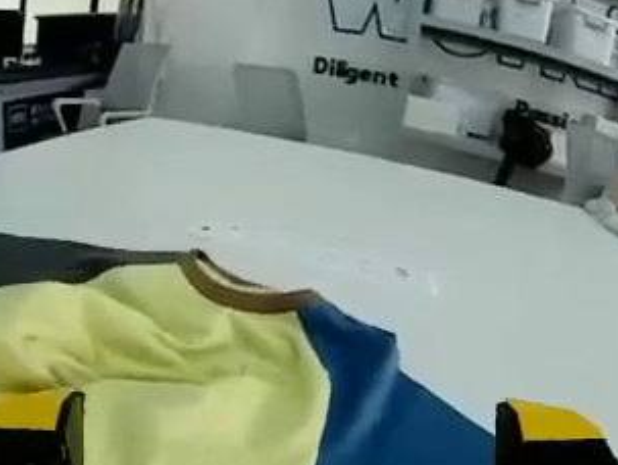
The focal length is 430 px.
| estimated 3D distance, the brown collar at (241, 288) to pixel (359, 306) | 0.11m |
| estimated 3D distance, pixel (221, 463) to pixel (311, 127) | 2.60m |
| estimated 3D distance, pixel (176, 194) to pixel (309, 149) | 0.46m |
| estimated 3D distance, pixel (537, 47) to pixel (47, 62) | 2.99m |
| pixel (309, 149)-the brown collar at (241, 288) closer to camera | the brown collar at (241, 288) |
